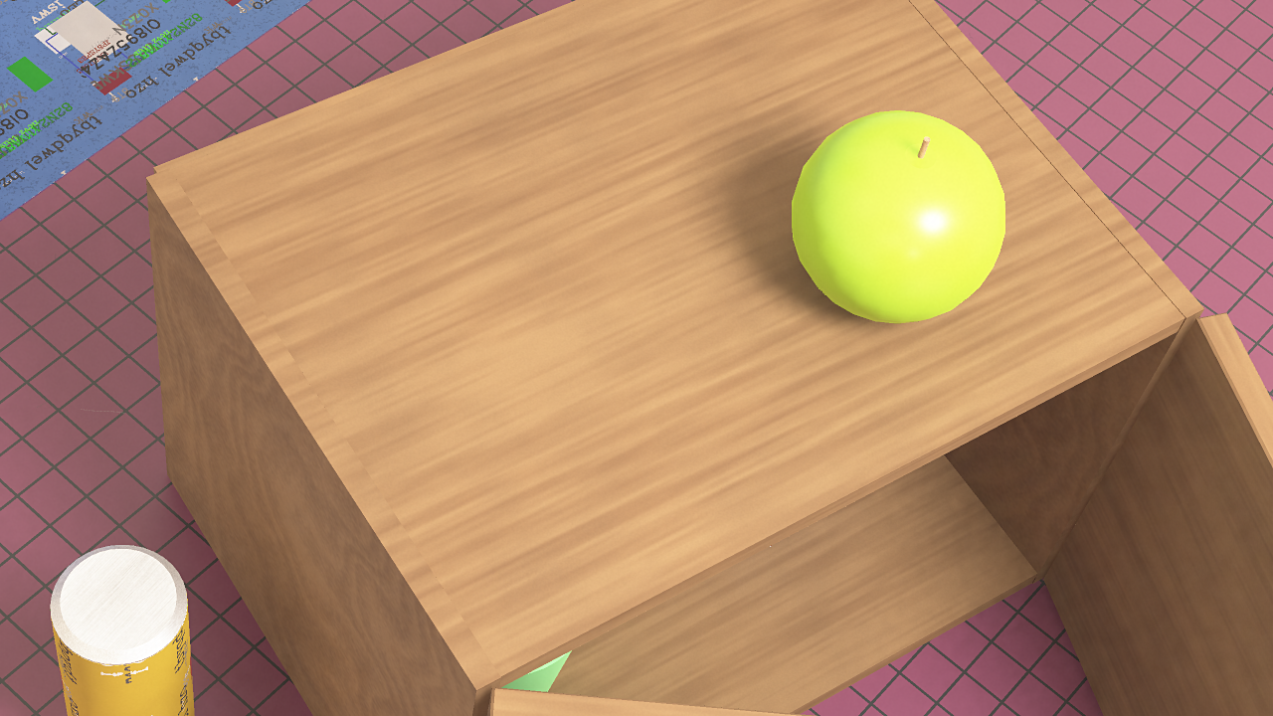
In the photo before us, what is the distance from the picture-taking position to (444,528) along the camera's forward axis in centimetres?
84.3

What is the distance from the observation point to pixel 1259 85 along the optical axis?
1334 millimetres

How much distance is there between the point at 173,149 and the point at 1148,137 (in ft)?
1.758

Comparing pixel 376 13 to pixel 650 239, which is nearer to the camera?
pixel 650 239

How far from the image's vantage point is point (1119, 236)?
0.960m

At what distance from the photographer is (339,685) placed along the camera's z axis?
978mm

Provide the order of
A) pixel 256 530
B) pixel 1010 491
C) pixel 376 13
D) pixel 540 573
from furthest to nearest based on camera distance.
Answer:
pixel 376 13, pixel 1010 491, pixel 256 530, pixel 540 573

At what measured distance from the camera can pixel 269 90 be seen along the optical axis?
123.7 centimetres

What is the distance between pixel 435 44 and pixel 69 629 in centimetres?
47.2

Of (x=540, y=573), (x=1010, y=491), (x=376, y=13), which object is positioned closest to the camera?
(x=540, y=573)

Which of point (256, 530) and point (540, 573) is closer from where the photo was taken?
point (540, 573)

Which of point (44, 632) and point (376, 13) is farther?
point (376, 13)

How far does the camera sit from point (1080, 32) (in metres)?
1.339

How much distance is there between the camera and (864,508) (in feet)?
3.707

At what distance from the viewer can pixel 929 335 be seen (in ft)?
3.017

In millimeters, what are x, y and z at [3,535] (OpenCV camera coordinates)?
(-292, 82, 1072)

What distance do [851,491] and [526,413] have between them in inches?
4.96

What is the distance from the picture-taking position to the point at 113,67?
2358 millimetres

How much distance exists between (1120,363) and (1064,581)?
0.506 ft

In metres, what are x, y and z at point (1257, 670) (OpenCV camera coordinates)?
(0.253, 0.128, 0.947)

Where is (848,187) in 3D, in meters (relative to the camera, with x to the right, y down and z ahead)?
(0.079, -0.064, 0.869)

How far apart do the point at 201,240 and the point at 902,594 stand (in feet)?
1.293

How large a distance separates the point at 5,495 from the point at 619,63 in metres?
0.360
